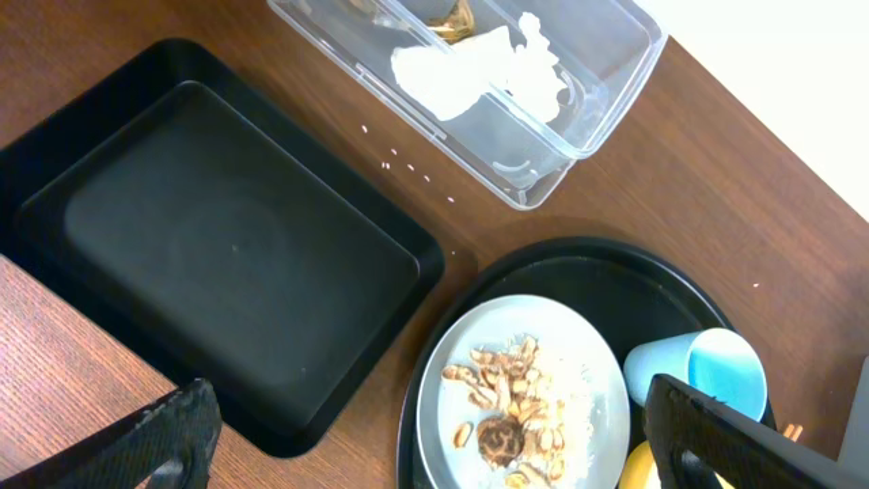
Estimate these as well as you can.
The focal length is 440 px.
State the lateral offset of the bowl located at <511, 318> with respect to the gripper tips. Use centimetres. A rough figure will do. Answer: right 6 cm
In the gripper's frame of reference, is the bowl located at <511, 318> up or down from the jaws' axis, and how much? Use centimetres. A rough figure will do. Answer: down 15 cm
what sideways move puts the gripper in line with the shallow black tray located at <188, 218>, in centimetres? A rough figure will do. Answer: left 19 cm
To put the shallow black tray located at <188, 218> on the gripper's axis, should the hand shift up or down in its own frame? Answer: down
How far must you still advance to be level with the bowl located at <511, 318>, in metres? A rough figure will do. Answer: approx. 0.24 m
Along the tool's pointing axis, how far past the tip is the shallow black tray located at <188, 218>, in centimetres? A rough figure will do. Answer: approx. 23 cm
